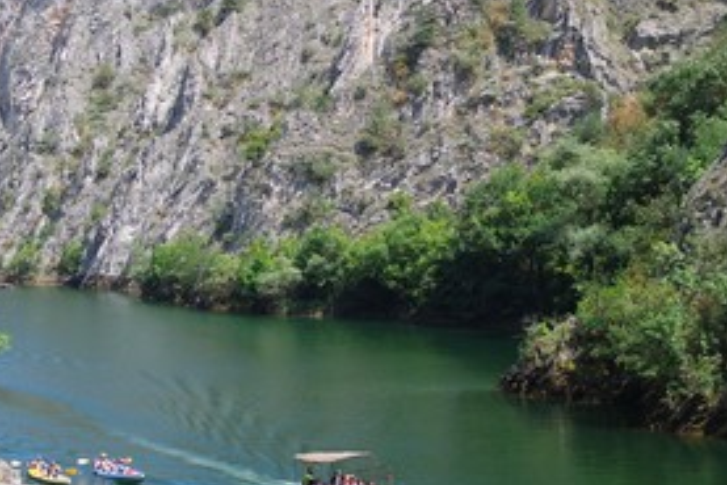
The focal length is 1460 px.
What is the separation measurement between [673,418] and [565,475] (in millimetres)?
12900

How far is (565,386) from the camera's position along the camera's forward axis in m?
75.8

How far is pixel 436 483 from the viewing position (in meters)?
55.4

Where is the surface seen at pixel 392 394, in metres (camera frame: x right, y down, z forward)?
(1.56, 8.21, 78.88)

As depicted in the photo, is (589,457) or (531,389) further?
(531,389)

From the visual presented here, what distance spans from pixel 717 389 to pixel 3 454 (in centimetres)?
3165

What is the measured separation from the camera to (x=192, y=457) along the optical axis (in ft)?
199

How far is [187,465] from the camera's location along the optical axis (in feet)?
194

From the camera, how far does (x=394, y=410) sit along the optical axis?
240 feet

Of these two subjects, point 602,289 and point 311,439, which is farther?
point 602,289

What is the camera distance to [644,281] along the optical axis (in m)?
79.1

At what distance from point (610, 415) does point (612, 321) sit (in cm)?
497

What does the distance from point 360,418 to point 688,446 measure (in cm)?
1592

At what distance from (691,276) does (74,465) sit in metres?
32.6

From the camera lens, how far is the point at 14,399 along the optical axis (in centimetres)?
7563

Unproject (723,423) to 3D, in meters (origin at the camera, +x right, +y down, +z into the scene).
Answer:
(16.18, 8.15, 65.91)

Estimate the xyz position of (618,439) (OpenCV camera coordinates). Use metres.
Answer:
(11.36, 8.78, 65.31)

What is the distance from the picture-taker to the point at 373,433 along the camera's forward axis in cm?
6606

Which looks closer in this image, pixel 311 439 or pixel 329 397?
pixel 311 439

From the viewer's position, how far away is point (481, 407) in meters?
74.2

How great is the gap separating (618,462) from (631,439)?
19.6 feet
